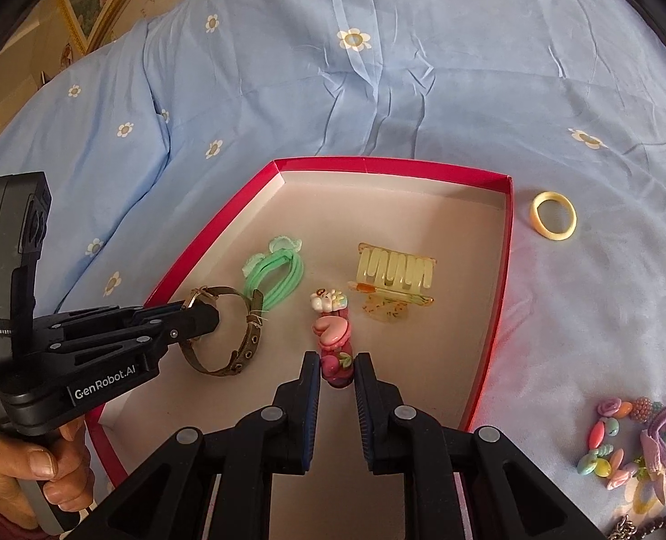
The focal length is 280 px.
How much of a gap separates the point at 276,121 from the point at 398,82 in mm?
202

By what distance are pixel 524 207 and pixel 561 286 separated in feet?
0.225

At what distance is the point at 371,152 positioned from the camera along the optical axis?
11.23 inches

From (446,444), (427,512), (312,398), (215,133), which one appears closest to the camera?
(427,512)

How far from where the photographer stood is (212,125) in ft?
1.595

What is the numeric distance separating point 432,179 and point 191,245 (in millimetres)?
192

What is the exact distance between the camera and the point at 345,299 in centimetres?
15.3

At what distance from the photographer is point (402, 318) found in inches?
5.54

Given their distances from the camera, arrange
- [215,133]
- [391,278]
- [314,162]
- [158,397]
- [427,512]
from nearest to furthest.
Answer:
1. [427,512]
2. [391,278]
3. [158,397]
4. [314,162]
5. [215,133]

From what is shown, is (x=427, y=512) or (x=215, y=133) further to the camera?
(x=215, y=133)

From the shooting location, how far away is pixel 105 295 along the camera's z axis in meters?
0.315

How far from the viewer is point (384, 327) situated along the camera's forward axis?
140 mm

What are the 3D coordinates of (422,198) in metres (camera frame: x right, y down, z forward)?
(0.066, -0.053, 0.194)

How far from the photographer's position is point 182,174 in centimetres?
48.3

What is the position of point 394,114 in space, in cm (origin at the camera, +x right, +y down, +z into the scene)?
(7.9, -20.2, 31.3)

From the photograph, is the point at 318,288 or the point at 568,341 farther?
the point at 318,288

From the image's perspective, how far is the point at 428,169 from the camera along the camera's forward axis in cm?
18.6

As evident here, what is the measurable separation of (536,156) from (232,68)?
0.519 meters

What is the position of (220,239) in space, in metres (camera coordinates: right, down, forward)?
(-0.095, -0.027, 0.223)

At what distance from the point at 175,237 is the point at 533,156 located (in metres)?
0.397

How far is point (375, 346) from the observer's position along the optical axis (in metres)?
0.136

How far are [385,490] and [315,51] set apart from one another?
0.492 meters

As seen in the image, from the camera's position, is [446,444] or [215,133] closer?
[446,444]
